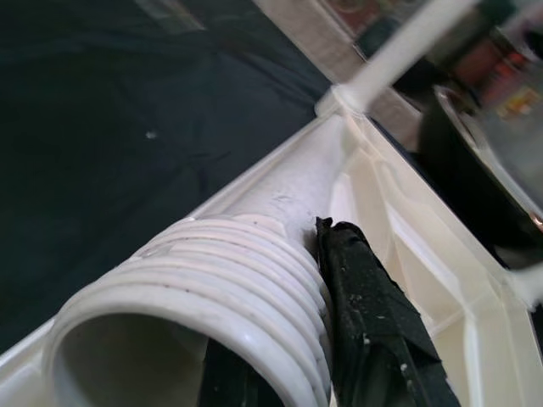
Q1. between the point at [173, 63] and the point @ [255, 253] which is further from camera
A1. the point at [173, 63]

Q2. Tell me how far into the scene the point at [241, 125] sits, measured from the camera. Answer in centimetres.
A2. 25.8 centimetres

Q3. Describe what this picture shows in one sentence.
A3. A close-up shows a hollow, ridged white tube next to a black gripper finger, resting over a white plastic frame with a post at its corner.

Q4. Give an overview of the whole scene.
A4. A ridged white tube and a black gripper finger fill the lower part of the view, in front of a white plastic frame with a post rising from its corner. A dark surface covers the upper left. Blurry objects, including a dark rounded container, are in the background at the upper right.

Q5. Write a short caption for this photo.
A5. Ridged white tube beside a white plastic frame

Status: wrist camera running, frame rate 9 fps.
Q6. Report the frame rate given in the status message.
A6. 9 fps

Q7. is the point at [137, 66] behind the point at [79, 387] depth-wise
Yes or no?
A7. yes

